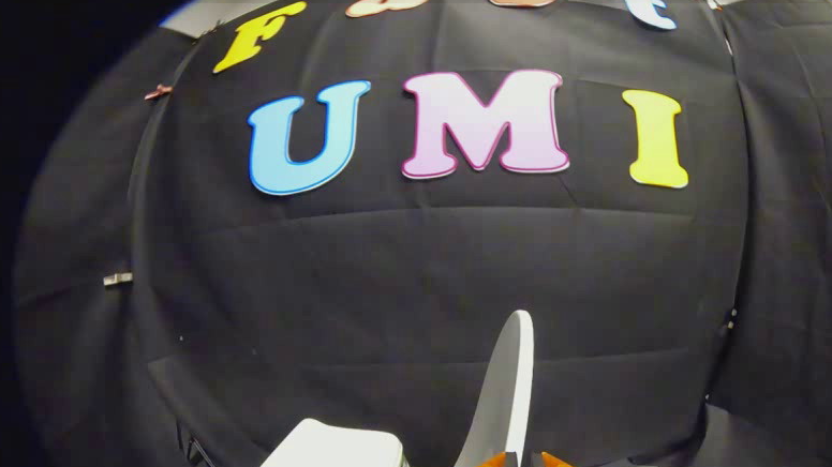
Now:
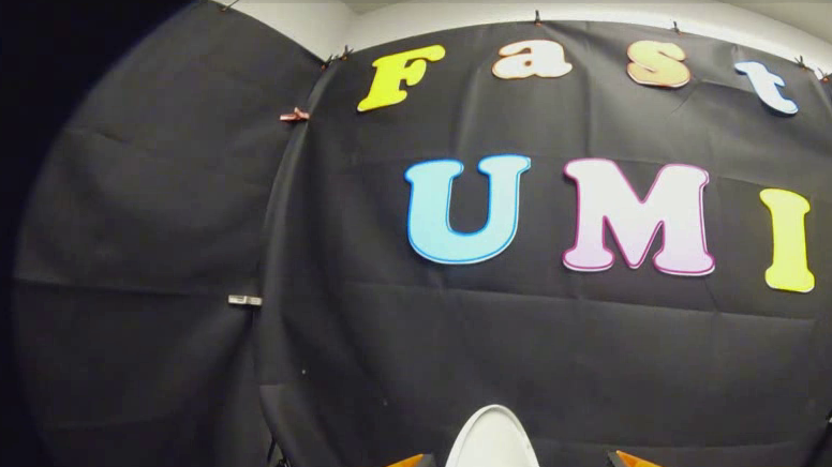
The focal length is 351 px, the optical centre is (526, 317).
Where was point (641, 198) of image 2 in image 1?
[485, 103]
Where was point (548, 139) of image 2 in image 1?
[391, 62]
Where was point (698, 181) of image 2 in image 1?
[549, 83]
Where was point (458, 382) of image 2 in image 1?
[317, 316]
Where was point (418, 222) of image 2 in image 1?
[259, 160]
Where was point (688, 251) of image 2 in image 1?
[538, 148]
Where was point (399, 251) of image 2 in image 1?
[244, 193]
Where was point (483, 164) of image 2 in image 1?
[322, 94]
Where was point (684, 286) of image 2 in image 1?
[538, 185]
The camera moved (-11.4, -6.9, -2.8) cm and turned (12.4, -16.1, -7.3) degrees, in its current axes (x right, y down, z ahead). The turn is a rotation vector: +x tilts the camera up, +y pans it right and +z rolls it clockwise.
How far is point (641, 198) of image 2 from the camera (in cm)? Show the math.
In image 1: (485, 103)
Lens distortion: too large to triangulate
Estimated depth ≈ 78.4 cm
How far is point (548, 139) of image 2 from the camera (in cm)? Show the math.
In image 1: (391, 62)
Lens distortion: too large to triangulate
Estimated depth ≈ 82.0 cm
